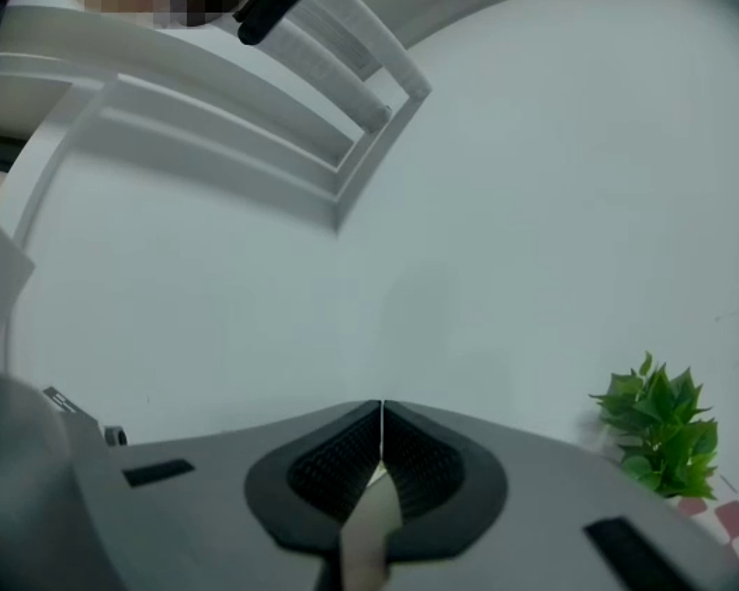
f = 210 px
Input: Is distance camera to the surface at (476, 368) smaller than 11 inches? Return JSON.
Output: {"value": false}
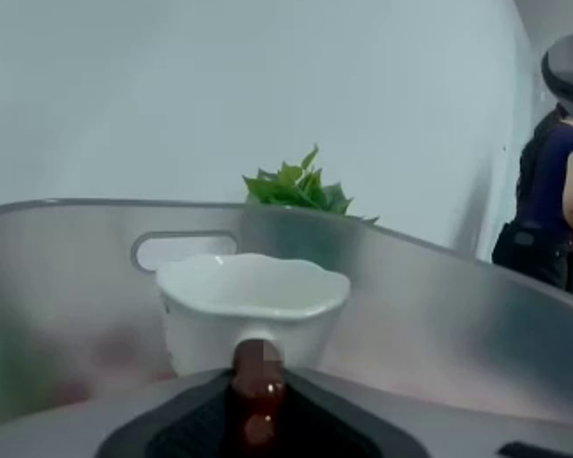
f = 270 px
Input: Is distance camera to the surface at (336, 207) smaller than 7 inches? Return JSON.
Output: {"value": false}
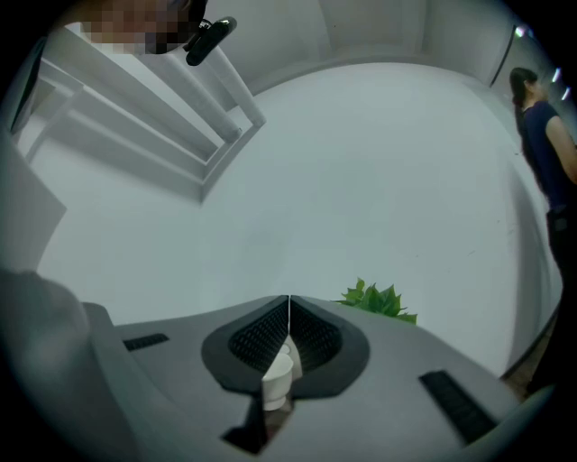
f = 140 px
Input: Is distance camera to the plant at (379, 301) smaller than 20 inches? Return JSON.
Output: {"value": true}
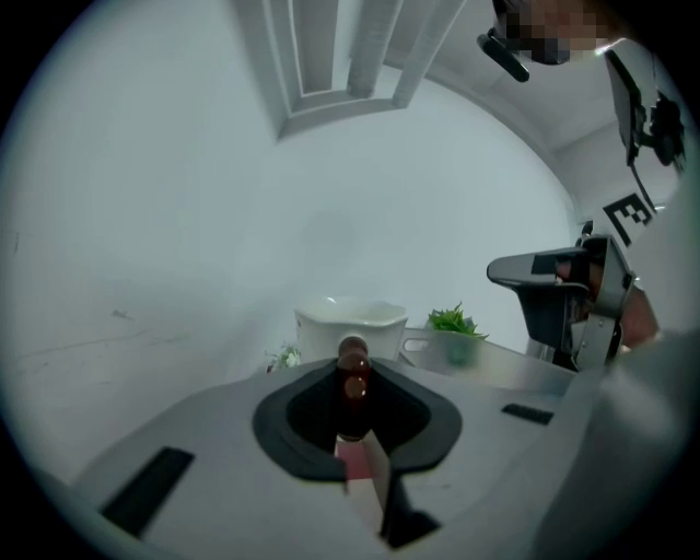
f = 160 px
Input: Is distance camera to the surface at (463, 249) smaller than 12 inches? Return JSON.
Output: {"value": false}
